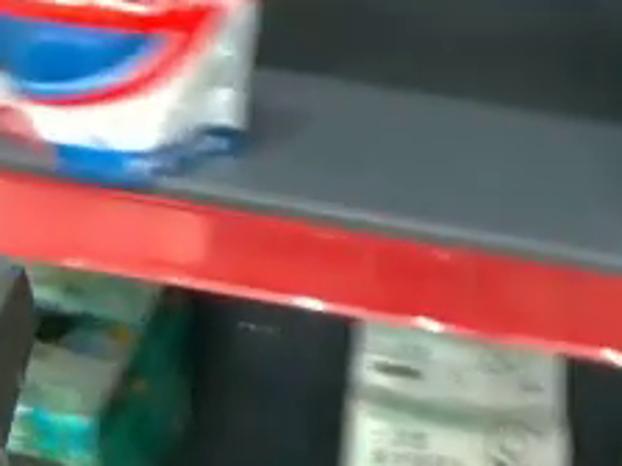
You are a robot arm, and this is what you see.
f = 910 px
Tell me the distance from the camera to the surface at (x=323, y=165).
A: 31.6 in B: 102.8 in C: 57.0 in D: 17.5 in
D
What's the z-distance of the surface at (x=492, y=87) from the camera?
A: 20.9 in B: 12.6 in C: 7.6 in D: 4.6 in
A
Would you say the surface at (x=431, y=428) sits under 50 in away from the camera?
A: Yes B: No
A
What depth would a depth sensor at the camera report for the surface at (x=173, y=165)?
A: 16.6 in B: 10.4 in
A
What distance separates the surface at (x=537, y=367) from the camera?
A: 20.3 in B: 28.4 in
B
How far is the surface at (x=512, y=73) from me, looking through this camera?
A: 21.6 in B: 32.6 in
A
